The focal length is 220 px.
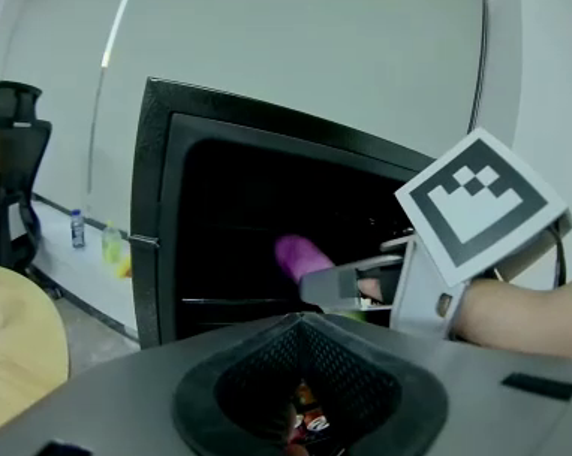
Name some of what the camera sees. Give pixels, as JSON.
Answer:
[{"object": "eggplant", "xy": [303, 259]}]

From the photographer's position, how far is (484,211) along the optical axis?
3.26 inches

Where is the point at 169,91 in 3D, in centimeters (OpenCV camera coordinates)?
(-7.7, -8.7, 12.3)

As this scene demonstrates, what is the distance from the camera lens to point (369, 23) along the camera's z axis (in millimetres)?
641

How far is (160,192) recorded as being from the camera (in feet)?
0.473

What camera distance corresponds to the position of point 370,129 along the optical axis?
775mm

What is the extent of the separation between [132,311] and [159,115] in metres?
1.133

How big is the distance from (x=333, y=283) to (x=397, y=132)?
82.7 centimetres

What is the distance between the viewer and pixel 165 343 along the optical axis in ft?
0.605

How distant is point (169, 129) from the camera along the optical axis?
5.19 inches

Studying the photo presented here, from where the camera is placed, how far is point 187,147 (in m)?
0.140

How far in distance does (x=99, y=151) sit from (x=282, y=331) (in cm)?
138.9

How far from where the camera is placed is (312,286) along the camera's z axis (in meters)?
0.175

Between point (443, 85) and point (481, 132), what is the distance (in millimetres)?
928

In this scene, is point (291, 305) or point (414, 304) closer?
point (414, 304)

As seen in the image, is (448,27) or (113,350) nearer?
(448,27)

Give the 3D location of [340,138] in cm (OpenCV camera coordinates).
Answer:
(4.4, -7.3, 17.1)
